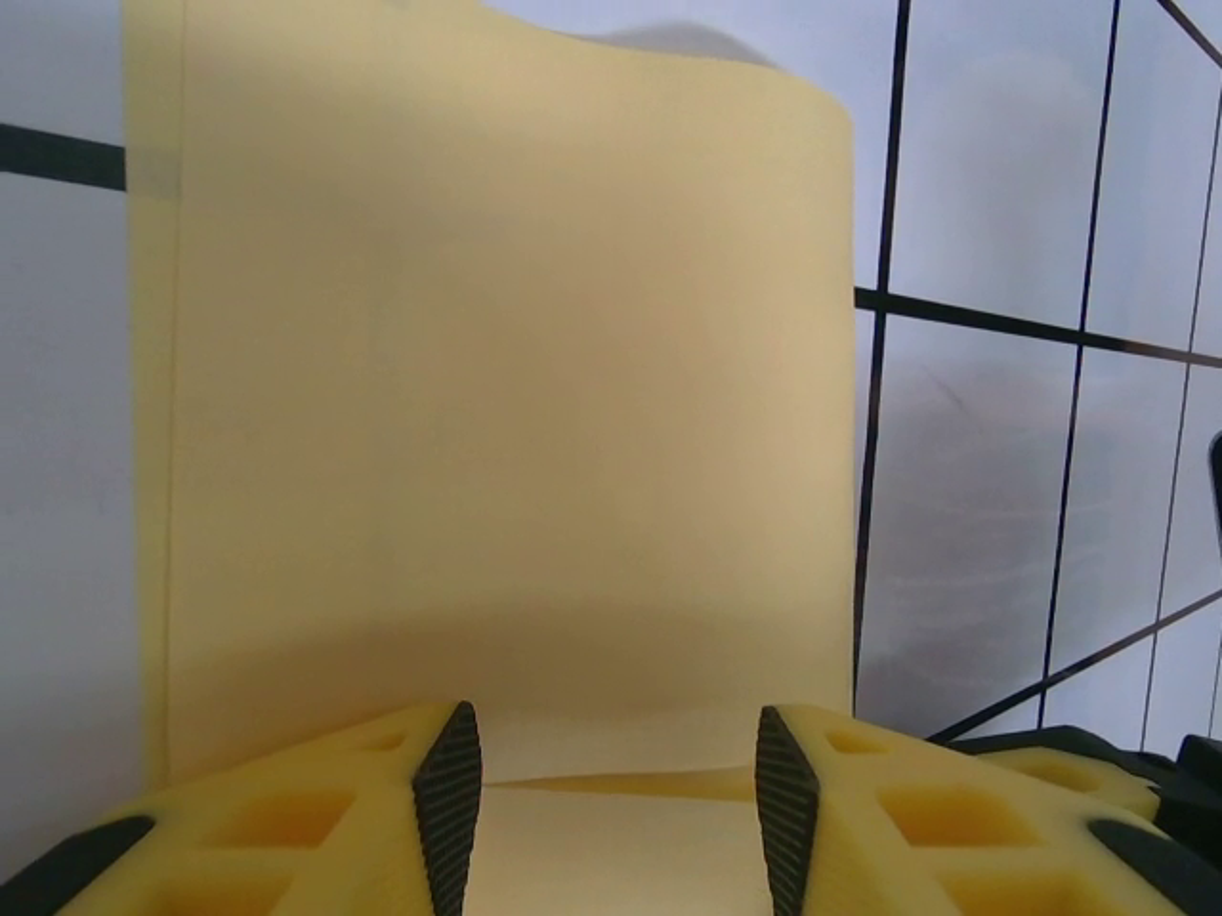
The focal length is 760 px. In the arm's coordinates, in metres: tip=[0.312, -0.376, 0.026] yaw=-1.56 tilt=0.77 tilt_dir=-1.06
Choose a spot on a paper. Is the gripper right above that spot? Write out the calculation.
Paper: at (510, 449)
Where the gripper would land: (555, 701)
Offset right in the picture ≈ -0.006 m
Offset up in the picture ≈ 0.035 m
Picture right, in the arm's axes = (cos(yaw), sin(yaw)) = (cos(-1.56), sin(-1.56)) = (0.011, -1.000)
Picture up, in the arm's axes = (-sin(yaw), cos(yaw)) = (1.000, 0.011)
Move = offset right * picture right + offset up * picture up = -0.006 * (0.011, -1.000) + 0.035 * (1.000, 0.011) = (0.035, 0.006) m
Goal = tip + move = (0.312, -0.376) + (0.035, 0.006) = (0.347, -0.370) m
Distance to move = sqrt(0.035^2 + 0.006^2) = 0.036 m
Lined up (within 0.02 m)? 0.036 >= 0.02, so no
